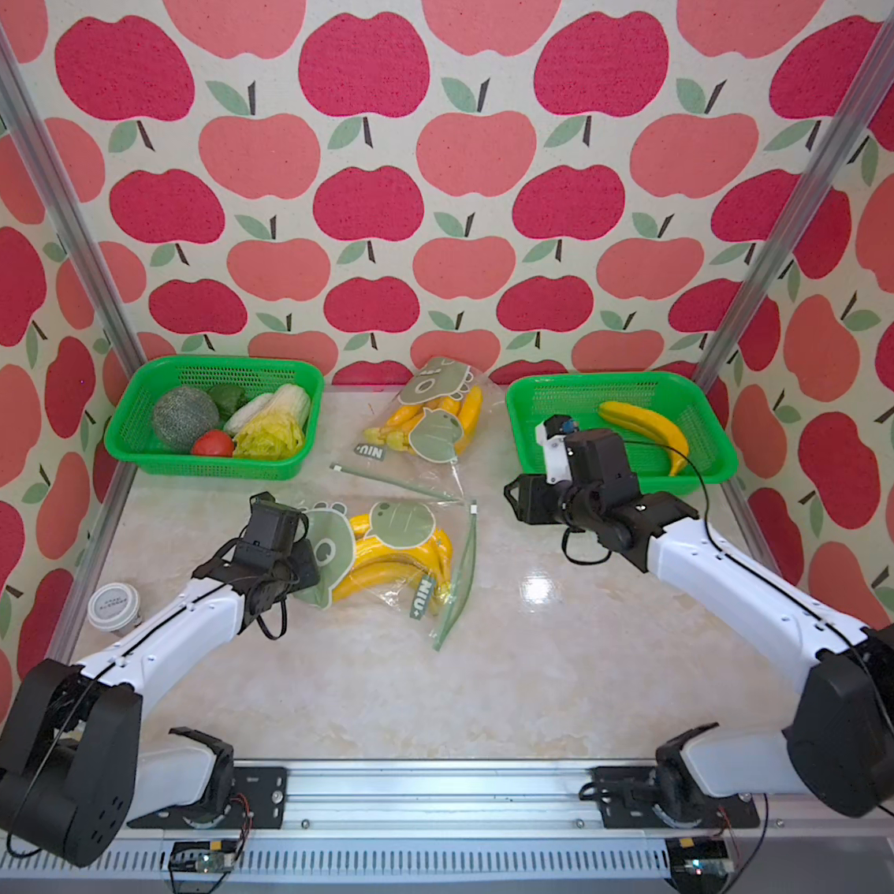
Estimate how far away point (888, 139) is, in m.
0.796
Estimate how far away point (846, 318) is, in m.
0.865
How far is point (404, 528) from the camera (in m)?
0.899
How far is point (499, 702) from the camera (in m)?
0.836
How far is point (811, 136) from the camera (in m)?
0.880
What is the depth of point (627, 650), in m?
0.888
